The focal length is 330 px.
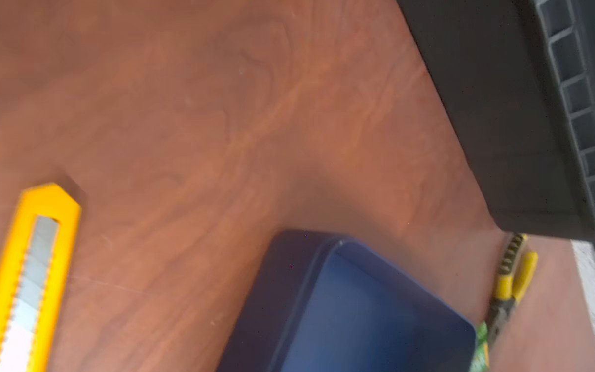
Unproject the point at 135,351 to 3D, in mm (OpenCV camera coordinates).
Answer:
(-94, 90, 179)

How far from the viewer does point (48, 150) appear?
0.532 ft

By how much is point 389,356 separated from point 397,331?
0.074ft

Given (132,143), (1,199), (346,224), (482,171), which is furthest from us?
(482,171)

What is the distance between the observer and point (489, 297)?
0.400 meters

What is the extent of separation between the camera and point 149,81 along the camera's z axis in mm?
193

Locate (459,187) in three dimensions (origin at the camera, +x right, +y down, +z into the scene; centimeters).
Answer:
(17.2, 0.4, 36.7)

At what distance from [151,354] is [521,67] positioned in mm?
327

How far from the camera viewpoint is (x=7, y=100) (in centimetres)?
15.5

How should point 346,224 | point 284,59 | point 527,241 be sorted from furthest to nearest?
point 527,241 → point 346,224 → point 284,59

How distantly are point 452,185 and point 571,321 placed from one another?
0.399m

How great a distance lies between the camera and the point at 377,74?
0.298 metres

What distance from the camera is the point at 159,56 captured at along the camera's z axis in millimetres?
197

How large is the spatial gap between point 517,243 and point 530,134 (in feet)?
0.535

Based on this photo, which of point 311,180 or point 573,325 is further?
point 573,325

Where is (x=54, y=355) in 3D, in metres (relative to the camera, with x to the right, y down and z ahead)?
(-0.126, 0.082, 0.157)

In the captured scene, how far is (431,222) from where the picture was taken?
33.9cm

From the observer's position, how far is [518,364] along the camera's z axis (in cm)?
44.2

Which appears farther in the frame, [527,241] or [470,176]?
[527,241]

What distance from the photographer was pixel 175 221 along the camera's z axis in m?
0.196

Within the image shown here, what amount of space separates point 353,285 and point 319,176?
0.090 meters

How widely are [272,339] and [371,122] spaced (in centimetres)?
19.0

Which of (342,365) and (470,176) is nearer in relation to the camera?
(342,365)
